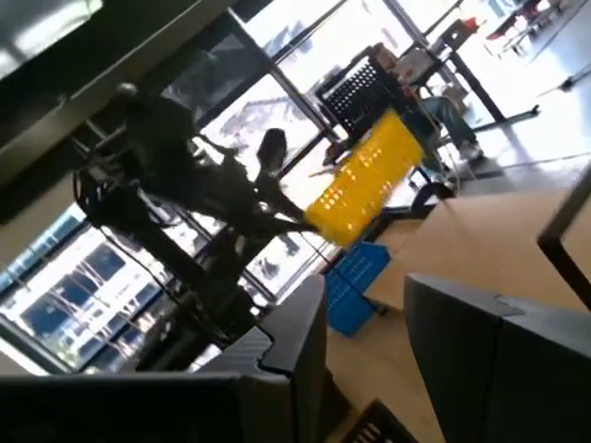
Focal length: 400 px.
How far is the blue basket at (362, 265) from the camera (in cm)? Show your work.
Physical span ≈ 15.1 cm
Edge pixels: (338, 330), (365, 242)
Span in pixels = sqrt((365 - 338)^2 + (330 - 242)^2) = 92 px
Distance = focal length * physical span / span in pixels = 400 * 15.1 / 92 = 65.7 cm
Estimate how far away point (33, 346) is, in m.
3.114
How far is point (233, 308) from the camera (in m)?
0.748
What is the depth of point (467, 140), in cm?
320.8
